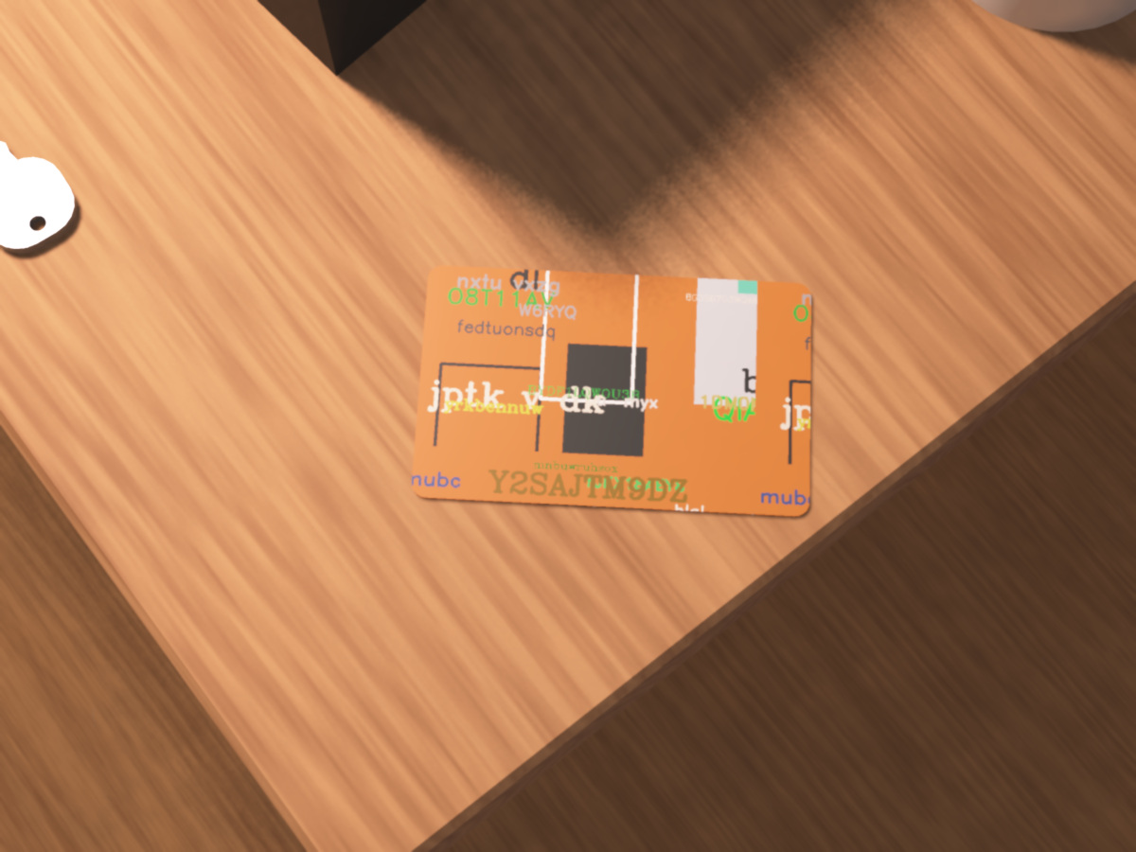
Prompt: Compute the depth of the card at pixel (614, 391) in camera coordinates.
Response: 14.8 inches

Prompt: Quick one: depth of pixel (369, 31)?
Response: 15.6 inches

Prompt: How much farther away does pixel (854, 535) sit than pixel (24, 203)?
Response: 28.5 inches

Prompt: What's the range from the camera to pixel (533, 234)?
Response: 15.3 inches

